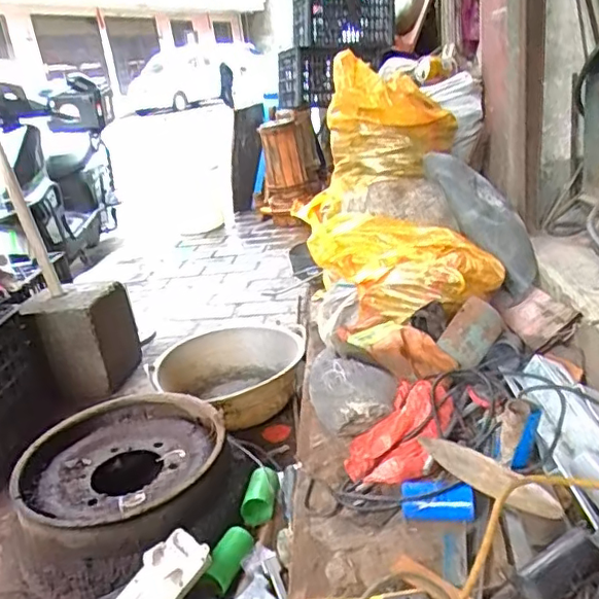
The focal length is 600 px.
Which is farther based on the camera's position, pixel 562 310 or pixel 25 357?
pixel 25 357

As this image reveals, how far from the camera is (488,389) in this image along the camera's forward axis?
1061 mm

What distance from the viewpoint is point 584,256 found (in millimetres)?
1354

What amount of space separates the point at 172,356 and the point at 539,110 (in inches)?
45.23

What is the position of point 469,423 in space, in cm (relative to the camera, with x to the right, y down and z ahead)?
(29.7, 21.6, 104.7)

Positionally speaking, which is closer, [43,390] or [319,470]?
[319,470]

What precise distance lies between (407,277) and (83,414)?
2.569 feet

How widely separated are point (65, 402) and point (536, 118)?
1474mm

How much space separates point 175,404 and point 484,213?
80.7cm

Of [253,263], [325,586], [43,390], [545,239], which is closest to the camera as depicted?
[325,586]

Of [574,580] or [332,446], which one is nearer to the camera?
[574,580]

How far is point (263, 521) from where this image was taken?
112.9 cm

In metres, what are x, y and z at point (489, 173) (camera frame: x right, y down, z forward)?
(0.525, -0.348, 1.659)

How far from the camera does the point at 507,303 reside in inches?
51.26

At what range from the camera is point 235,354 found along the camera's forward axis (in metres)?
1.725

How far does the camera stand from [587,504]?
0.749 meters

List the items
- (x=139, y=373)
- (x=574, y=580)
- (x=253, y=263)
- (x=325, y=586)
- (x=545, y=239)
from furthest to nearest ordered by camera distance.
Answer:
(x=253, y=263) > (x=139, y=373) > (x=545, y=239) > (x=325, y=586) > (x=574, y=580)

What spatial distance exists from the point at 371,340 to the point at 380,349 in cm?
3.5

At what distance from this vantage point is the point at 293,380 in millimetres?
1556

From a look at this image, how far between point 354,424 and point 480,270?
1.424 feet

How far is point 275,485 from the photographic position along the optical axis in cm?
116.7

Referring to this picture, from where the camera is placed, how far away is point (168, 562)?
0.941 metres

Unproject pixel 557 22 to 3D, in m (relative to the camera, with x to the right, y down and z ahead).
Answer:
(0.587, -0.631, 1.367)
